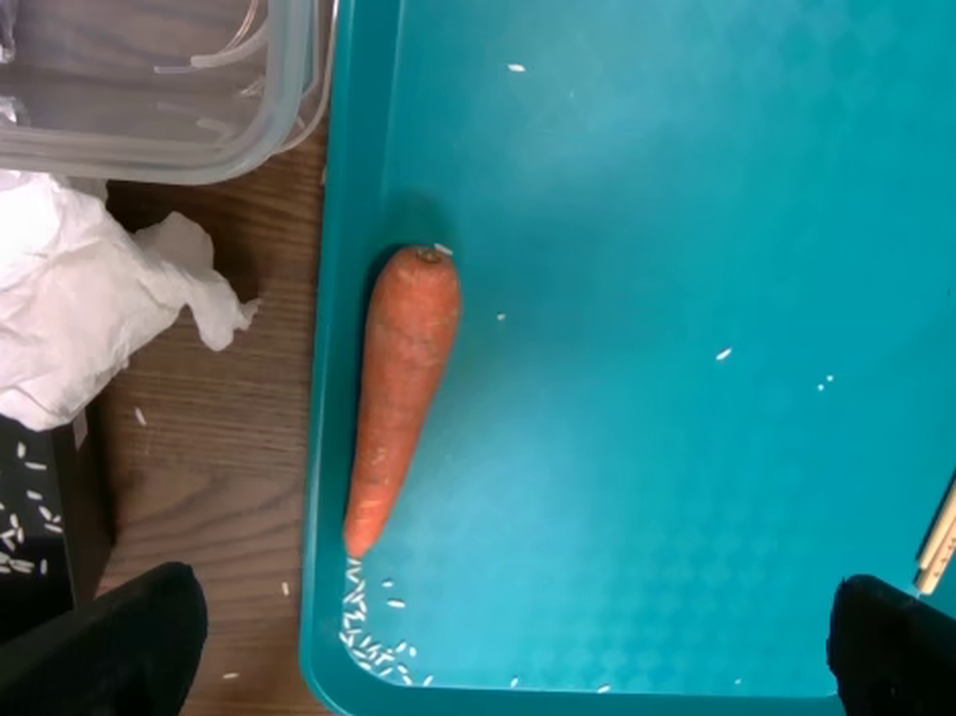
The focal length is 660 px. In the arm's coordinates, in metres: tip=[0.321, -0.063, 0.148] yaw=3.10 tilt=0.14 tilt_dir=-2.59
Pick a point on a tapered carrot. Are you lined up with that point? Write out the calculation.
Tapered carrot: at (417, 305)
Spot straight below the gripper: (467, 303)
Offset right in the image ≈ -0.016 m
Offset up in the image ≈ 0.007 m
Image right, in the arm's axes = (cos(yaw), sin(yaw)) = (cos(3.10), sin(3.10)) = (-0.999, 0.042)
Image up, in the arm's axes = (-sin(yaw), cos(yaw)) = (-0.042, -0.999)
Move = offset right × image right + offset up × image up = -0.016 × (-0.999, 0.042) + 0.007 × (-0.042, -0.999) = (0.016, -0.008) m
Goal = tip + move = (0.321, -0.063) + (0.016, -0.008) = (0.337, -0.071) m
Length of the move = √(0.016² + (-0.008)²) = 0.018 m
Lined up (within 0.02 m)? 0.018 < 0.02, so yes
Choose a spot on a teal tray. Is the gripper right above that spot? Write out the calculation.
Teal tray: at (749, 193)
Spot straight below the gripper: (467, 303)
Offset right in the image ≈ 0.099 m
Offset up in the image ≈ 0.038 m
Image right, in the arm's axes = (cos(yaw), sin(yaw)) = (cos(3.10), sin(3.10)) = (-0.999, 0.042)
Image up, in the arm's axes = (-sin(yaw), cos(yaw)) = (-0.042, -0.999)
Move = offset right × image right + offset up × image up = 0.099 × (-0.999, 0.042) + 0.038 × (-0.042, -0.999) = (-0.100, -0.034) m
Goal = tip + move = (0.321, -0.063) + (-0.100, -0.034) = (0.221, -0.097) m
Length of the move = √((-0.100)² + (-0.034)²) = 0.106 m
Lined up (within 0.02 m)? 0.106 ≥ 0.02, so no
